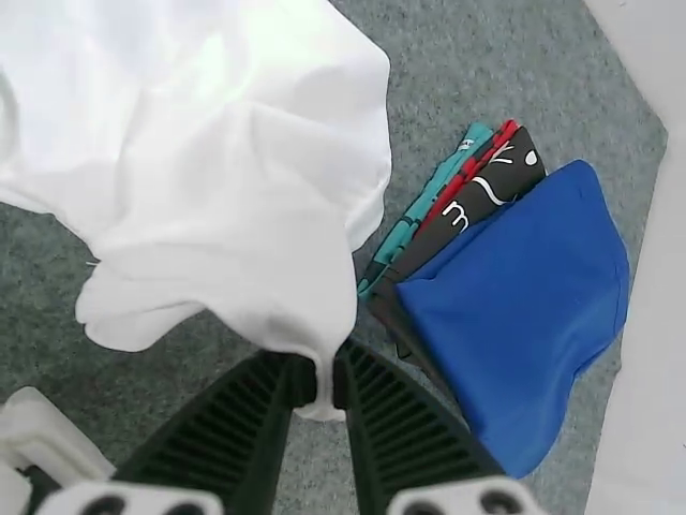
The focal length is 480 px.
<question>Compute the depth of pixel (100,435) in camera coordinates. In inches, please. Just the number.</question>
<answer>8.6</answer>
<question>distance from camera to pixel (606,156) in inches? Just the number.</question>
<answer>19.9</answer>
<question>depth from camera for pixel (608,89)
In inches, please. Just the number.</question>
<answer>20.1</answer>
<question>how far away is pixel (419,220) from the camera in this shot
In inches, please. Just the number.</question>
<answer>12.7</answer>
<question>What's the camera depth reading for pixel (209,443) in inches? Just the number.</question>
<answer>3.5</answer>
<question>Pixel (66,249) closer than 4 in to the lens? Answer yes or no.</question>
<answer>no</answer>
